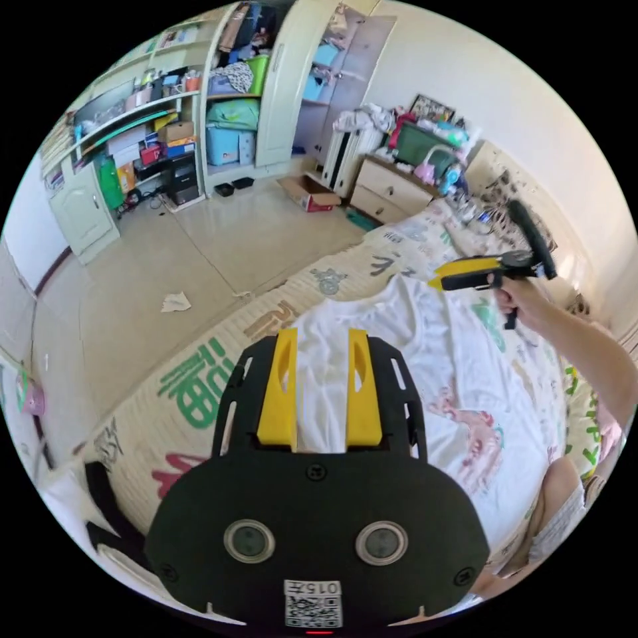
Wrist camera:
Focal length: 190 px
distance from camera to the point at (385, 215)	122.0 cm
distance from camera to the point at (180, 292)	83.7 cm
distance from camera to the point at (341, 260)	39.9 cm
distance from camera to the point at (307, 167)	177.5 cm
distance from camera to the point at (284, 405)	7.2 cm
distance from camera to the point at (305, 346)	27.6 cm
distance the point at (341, 260) to the point at (180, 292)	92.5 cm
